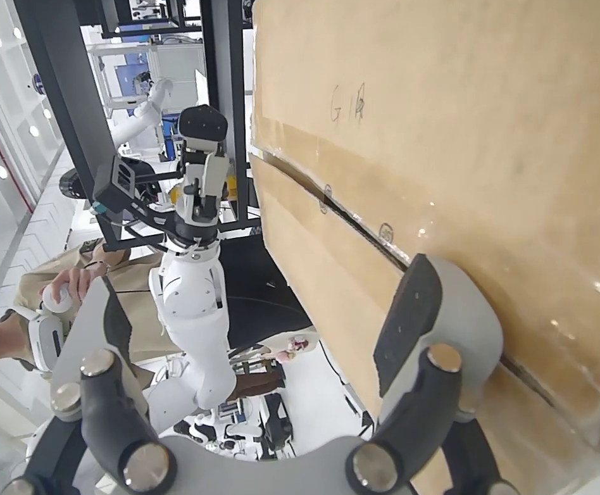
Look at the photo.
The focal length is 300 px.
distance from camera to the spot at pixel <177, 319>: 447 mm.
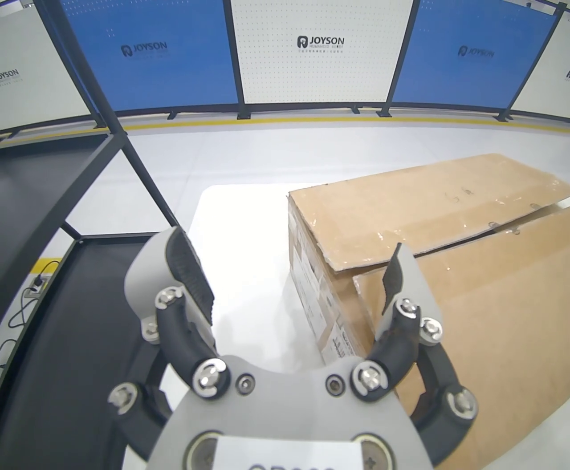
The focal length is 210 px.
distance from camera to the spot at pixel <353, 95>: 2076 mm.
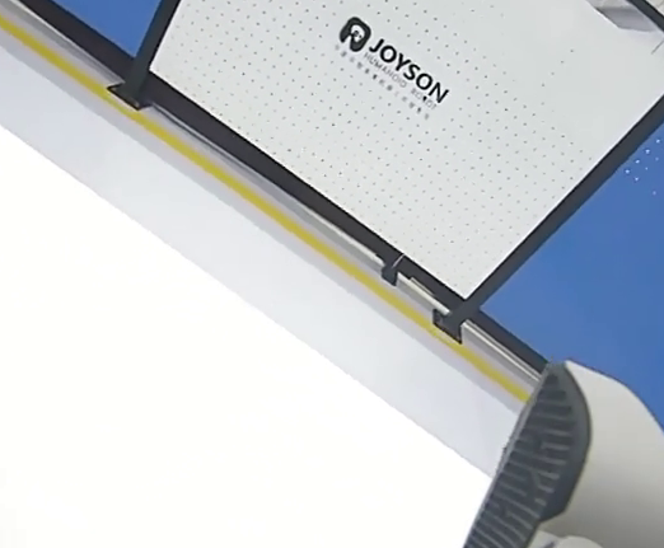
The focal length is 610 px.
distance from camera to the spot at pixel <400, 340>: 1925 mm.
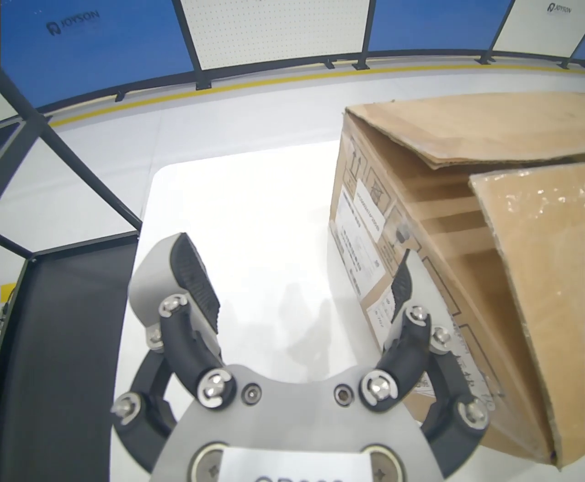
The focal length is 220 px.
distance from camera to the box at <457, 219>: 125 mm.
